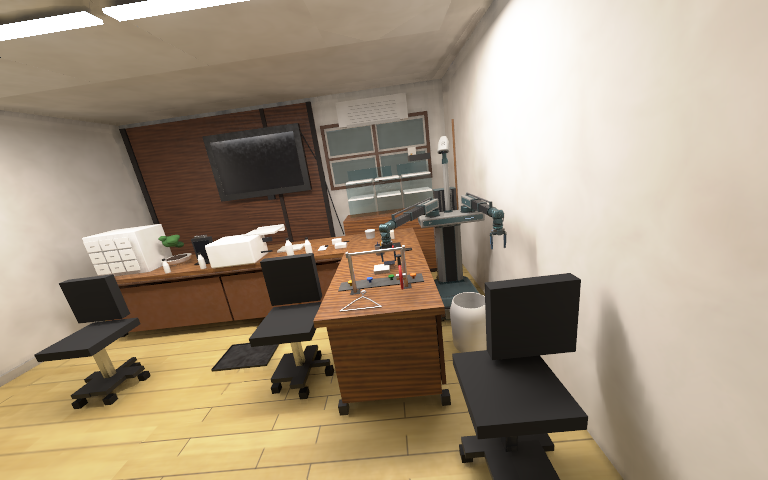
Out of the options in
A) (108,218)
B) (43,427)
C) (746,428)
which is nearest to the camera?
(746,428)

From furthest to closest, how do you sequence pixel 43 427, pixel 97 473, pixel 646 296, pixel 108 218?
pixel 108 218 > pixel 43 427 > pixel 97 473 > pixel 646 296

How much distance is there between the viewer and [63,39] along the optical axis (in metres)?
1.814

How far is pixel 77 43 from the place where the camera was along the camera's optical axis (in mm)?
1881

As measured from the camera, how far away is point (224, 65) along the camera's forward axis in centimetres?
259.0

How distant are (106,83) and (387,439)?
3.946 m

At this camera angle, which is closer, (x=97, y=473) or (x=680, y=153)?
(x=680, y=153)

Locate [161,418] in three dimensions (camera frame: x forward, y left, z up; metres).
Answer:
(2.054, 1.665, -1.336)

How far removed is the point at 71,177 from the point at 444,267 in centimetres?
483.9

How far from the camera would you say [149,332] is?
3348 mm

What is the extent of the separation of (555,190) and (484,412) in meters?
1.244

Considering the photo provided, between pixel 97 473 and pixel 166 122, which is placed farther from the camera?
pixel 166 122

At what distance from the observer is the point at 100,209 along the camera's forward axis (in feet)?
12.591

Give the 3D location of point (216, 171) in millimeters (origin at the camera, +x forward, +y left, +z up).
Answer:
(4177, 2550, 1043)

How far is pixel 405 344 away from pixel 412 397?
0.502 meters

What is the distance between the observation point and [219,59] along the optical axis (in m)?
2.410

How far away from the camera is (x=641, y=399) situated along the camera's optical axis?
3.829ft

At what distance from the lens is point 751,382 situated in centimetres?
78.0

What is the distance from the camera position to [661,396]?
1.071m

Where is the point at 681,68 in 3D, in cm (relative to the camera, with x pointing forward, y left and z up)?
(86.1, -93.3, 53.8)

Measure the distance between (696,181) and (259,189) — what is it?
4.497 meters

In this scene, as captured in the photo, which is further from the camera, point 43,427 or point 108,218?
point 108,218

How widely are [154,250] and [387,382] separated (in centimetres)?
312.7
